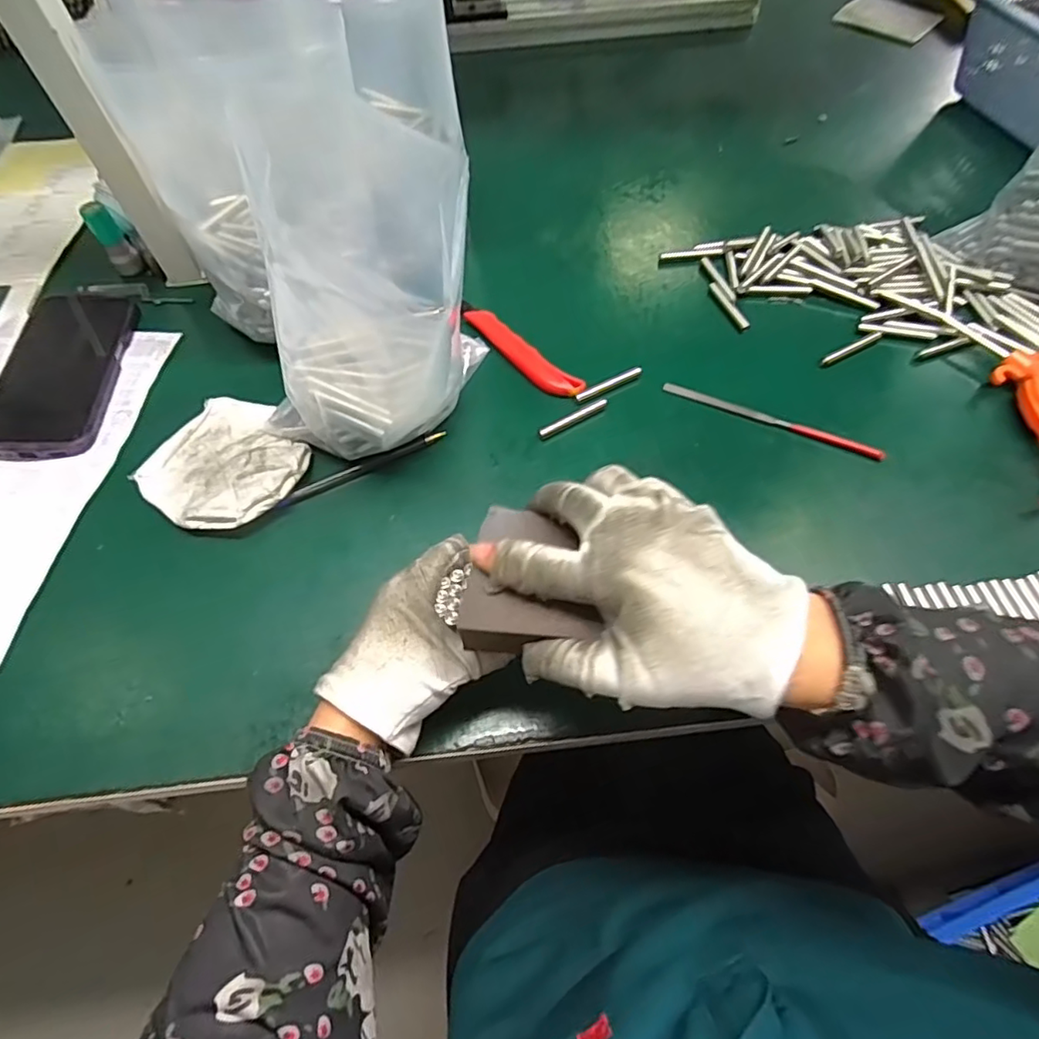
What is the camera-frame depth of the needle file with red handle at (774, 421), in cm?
43.2
